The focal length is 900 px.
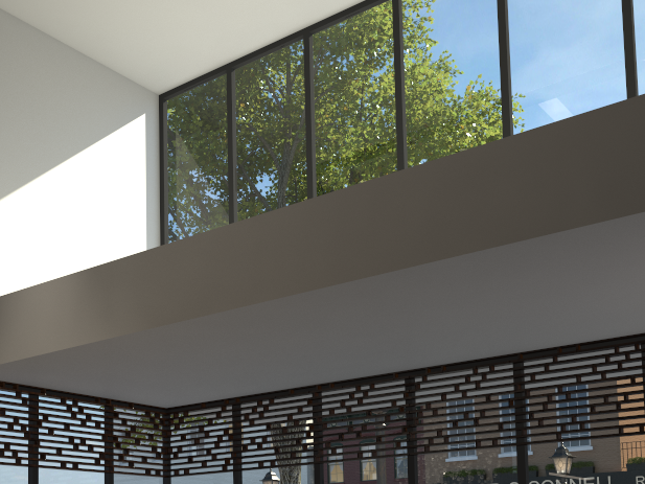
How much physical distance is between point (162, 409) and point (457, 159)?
4.68 m

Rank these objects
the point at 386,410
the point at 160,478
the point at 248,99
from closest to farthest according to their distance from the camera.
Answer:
the point at 386,410
the point at 160,478
the point at 248,99

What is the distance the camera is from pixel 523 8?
7.37 m

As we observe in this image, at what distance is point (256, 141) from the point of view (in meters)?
8.58

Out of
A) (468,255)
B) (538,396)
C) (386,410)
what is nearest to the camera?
(468,255)

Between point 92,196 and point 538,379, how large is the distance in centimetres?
429

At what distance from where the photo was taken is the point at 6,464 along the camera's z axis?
6669 mm

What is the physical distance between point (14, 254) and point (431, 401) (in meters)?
3.57

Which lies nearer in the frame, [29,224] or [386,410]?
[386,410]

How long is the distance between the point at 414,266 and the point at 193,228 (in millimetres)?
4528

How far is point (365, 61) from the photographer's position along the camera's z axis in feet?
26.5

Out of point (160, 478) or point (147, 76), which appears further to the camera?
point (147, 76)

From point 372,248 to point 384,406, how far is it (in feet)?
8.81

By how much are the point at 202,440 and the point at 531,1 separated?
435 centimetres

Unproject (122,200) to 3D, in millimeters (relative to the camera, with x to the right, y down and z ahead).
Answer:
(-1862, -389, 8652)

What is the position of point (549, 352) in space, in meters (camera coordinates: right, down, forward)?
(1.58, 0.77, 6.46)

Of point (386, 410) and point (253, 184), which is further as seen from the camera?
point (253, 184)

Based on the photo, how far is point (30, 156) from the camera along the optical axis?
7.83m

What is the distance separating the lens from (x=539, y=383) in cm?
646

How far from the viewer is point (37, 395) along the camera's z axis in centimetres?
713

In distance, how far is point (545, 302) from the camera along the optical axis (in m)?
5.29

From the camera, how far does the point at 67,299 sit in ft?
19.7

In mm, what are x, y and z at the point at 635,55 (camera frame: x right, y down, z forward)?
(2076, -1180, 6776)
